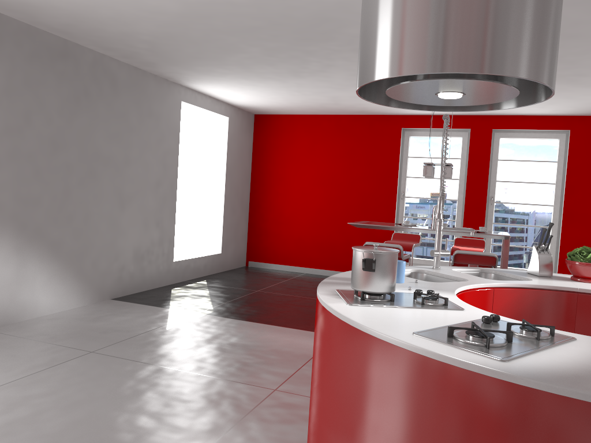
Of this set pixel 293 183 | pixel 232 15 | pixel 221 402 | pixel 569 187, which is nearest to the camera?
pixel 221 402

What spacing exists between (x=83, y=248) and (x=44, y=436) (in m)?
2.92

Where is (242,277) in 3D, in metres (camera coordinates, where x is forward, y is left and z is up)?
(7.61, 0.79, -0.84)

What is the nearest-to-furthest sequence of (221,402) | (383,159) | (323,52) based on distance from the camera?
(221,402) → (323,52) → (383,159)

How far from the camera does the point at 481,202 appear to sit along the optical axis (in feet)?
24.5

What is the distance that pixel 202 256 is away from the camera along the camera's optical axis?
746 cm

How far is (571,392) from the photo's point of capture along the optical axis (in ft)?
3.79

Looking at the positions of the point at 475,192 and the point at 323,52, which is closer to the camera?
the point at 323,52

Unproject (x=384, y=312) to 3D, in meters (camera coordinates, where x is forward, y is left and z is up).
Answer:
(1.82, -0.32, -0.32)

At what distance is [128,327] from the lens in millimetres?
4571

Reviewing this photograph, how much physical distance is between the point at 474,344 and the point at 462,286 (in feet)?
3.66

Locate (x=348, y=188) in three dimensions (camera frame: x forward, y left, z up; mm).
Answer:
(8159, -842, 529)

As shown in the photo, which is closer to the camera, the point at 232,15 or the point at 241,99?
the point at 232,15

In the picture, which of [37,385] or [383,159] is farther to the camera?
[383,159]

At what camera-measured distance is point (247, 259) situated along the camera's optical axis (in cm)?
880

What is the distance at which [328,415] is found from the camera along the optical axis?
6.01ft

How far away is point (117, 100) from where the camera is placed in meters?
5.51

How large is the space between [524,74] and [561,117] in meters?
6.45

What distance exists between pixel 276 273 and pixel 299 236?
74 cm

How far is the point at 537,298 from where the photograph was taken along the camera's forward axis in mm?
2744

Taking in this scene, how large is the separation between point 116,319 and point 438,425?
4.04 metres

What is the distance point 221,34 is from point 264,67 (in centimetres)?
109

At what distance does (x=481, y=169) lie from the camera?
7.45 meters
